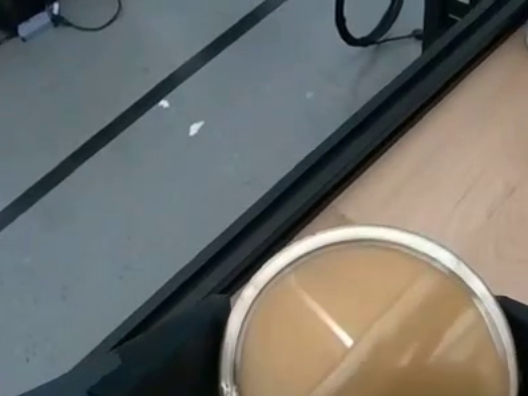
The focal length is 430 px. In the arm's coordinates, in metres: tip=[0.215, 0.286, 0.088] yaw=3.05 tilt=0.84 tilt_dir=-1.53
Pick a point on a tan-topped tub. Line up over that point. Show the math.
Tan-topped tub: pixel (370, 351)
Going straight down, the gripper lands at: (358, 320)
Error right in the image ≈ 0.003 m
Error up in the image ≈ -0.013 m
Image right, in the arm's axes = (cos(yaw), sin(yaw)) = (cos(3.05), sin(3.05)) = (-0.996, 0.091)
Image up, in the arm's axes = (-sin(yaw), cos(yaw)) = (-0.091, -0.996)
Move = error right × image right + error up × image up = 0.003 × (-0.996, 0.091) + (-0.013) × (-0.091, -0.996) = (-0.002, 0.013) m
Goal = tip + move = (0.215, 0.286) + (-0.002, 0.013) = (0.213, 0.299) m
Length of the move = √((-0.002)² + 0.013²) = 0.013 m
Already lined up (within 0.02 m)? 0.013 < 0.02, so yes
